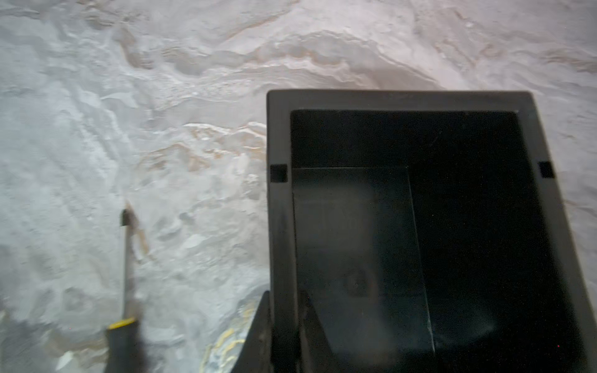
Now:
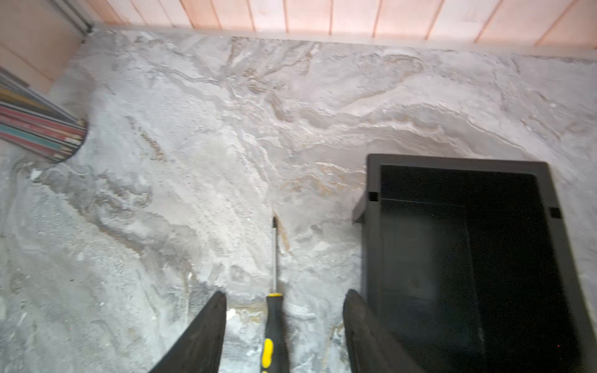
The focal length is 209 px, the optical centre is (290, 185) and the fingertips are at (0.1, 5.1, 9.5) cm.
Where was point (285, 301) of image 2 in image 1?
[143, 326]
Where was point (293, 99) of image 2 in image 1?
[152, 35]
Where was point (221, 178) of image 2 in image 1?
[47, 162]
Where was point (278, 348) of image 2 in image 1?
out of view
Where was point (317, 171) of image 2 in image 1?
[187, 137]
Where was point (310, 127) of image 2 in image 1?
[177, 75]
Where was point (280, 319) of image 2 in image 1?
[136, 352]
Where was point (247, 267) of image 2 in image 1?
[89, 288]
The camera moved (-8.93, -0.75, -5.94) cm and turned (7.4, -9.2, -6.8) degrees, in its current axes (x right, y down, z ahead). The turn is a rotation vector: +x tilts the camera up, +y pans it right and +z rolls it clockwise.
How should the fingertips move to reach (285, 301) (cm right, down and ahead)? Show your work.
In image 1: (143, 326)
Lens distortion: small
With the camera's turn undone = (143, 326) rotated by (-7.4, 9.2, 6.8) degrees = (162, 334)
Parallax in x = 162 - 285 = -123 px
Pixels from centre = 162 - 290 = -128 px
Depth = (focal length · move right - pixels from centre · move ahead) / parallax = (209 · (-8.93) - (-128) · (-5.94)) / (-123) = (-1866.37 - 760.32) / (-123) = -2626.69 / (-123) = 21.4 cm
Right of the camera ≈ -0.5 cm
Down from the camera ≈ 11.1 cm
Offset = (right, down, depth) - fingertips = (-0.5, 11.1, 21.4) - (0.1, 5.1, 9.5) = (-0.6, 6.0, 11.9) cm
Is that point where the fingertips would close? no
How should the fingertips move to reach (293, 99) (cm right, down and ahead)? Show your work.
In image 1: (152, 35)
Lens distortion: small
With the camera's turn undone = (152, 35) rotated by (-7.4, 9.2, 6.8) degrees = (218, 71)
Parallax in x = 218 - 293 = -75 px
Pixels from centre = 218 - 290 = -72 px
Depth = (focal length · move right - pixels from centre · move ahead) / parallax = (209 · (-8.93) - (-72) · (-5.94)) / (-75) = (-1866.37 - 427.68) / (-75) = -2294.05 / (-75) = 30.6 cm
Right of the camera ≈ 0.4 cm
Down from the camera ≈ -11.7 cm
Offset = (right, down, depth) - fingertips = (0.4, -11.7, 30.6) - (0.1, 5.1, 9.5) = (0.3, -16.8, 21.1) cm
Is that point where the fingertips would close? no
